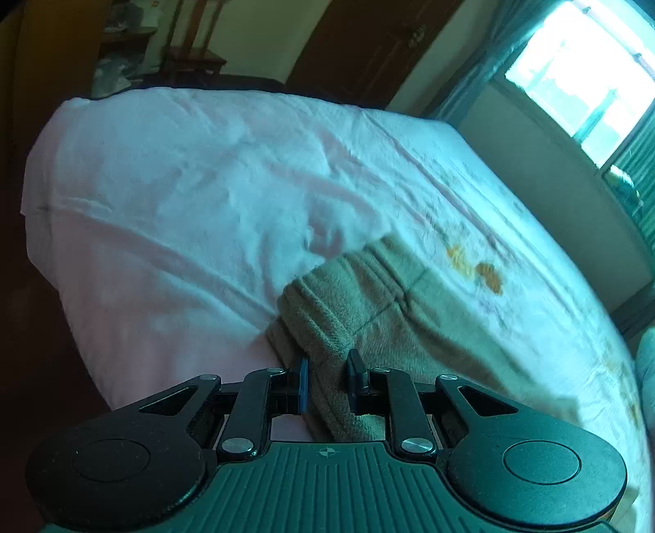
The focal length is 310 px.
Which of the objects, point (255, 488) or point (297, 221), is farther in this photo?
point (297, 221)

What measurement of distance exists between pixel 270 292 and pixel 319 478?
154 millimetres

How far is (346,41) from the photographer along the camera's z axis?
1.623 m

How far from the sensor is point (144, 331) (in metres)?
0.145

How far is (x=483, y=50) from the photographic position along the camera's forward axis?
1125 mm

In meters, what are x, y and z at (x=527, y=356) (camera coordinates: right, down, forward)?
(0.263, 0.095, 0.332)

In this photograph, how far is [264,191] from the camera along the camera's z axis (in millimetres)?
256

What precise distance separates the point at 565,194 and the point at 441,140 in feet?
3.558

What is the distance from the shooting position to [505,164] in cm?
142.2

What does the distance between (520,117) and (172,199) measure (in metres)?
1.838

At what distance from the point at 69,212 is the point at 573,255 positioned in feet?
6.665

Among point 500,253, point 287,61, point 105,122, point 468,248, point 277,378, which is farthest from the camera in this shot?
point 287,61

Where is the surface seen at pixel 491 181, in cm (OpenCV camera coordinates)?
(60.3, -37.4, 96.1)

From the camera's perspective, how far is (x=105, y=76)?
0.876 metres

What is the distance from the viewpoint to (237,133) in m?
0.296

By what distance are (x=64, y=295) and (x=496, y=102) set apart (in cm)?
193.2

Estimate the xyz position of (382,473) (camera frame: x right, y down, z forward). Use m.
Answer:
(0.011, 0.038, 0.052)

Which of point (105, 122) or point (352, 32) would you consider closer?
point (105, 122)

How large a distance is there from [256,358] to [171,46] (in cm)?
187.4

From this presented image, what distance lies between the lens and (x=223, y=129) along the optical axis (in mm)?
288

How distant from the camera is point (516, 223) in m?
0.739

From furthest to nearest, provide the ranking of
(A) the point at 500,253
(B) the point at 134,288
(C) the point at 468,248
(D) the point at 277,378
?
(A) the point at 500,253 > (C) the point at 468,248 > (B) the point at 134,288 > (D) the point at 277,378

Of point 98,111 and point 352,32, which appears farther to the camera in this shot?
point 352,32
